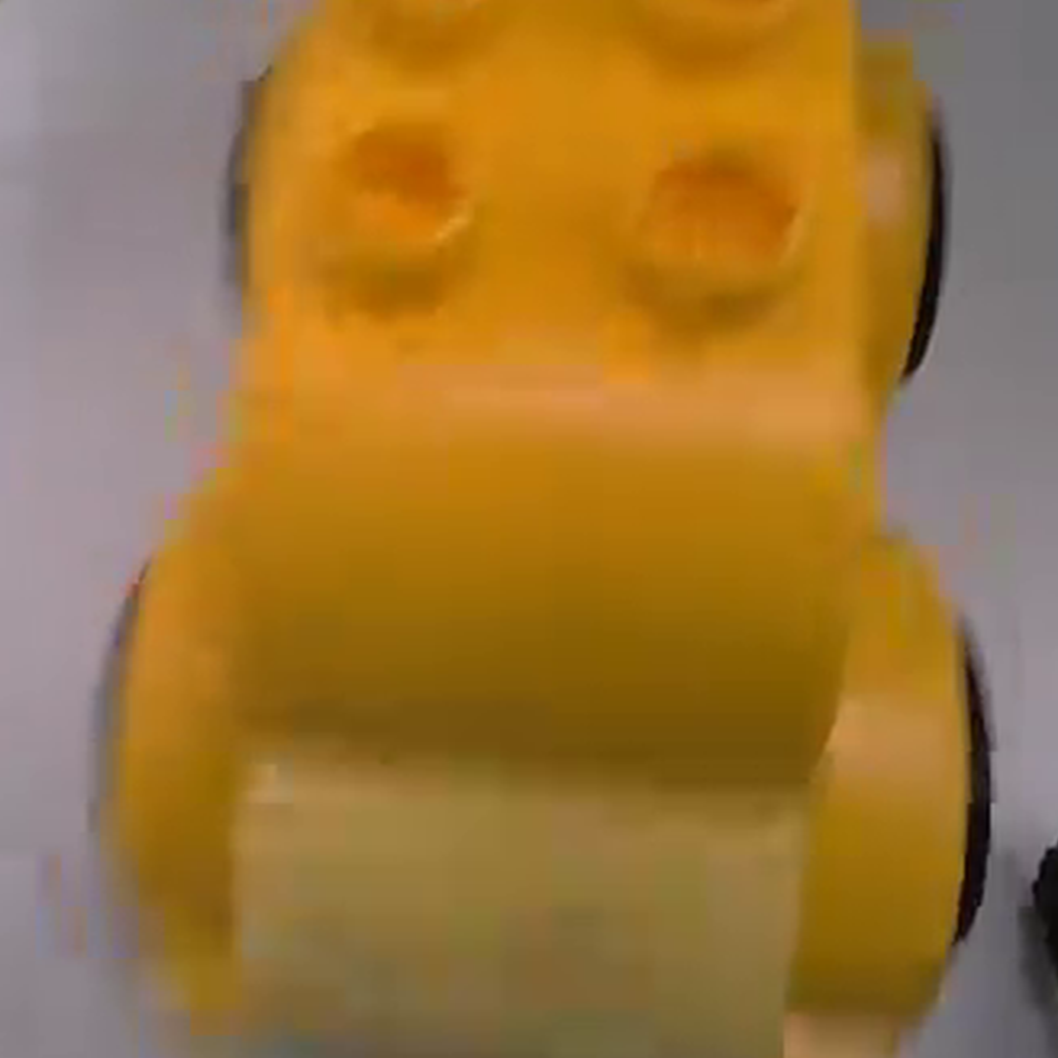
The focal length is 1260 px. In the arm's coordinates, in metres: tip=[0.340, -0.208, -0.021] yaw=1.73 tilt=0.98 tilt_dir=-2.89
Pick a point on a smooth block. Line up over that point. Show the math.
Smooth block: at (543, 585)
Going straight down, the gripper lands at: (430, 859)
Offset right in the picture ~ 0.011 m
Offset up in the picture ~ 0.007 m
Picture right, in the arm's axes = (cos(yaw), sin(yaw)) = (cos(1.73), sin(1.73)) = (-0.159, 0.987)
Picture up, in the arm's axes = (-sin(yaw), cos(yaw)) = (-0.987, -0.159)
Move = offset right * picture right + offset up * picture up = 0.011 * (-0.159, 0.987) + 0.007 * (-0.987, -0.159) = (-0.009, 0.010) m
New position = tip + move = (0.340, -0.208) + (-0.009, 0.010) = (0.331, -0.198) m
Distance to move = sqrt((-0.009)**2 + 0.010**2) = 0.013 m
Lined up already (within 0.02 m)? 0.013 < 0.02, so yes
